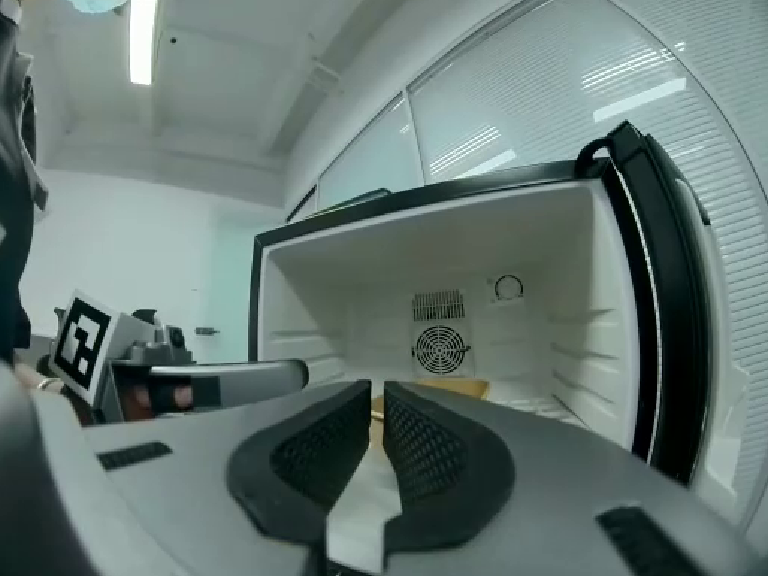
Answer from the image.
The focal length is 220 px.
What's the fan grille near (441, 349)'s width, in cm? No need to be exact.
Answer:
~8 centimeters
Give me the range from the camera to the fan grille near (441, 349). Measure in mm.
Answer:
~353 millimeters
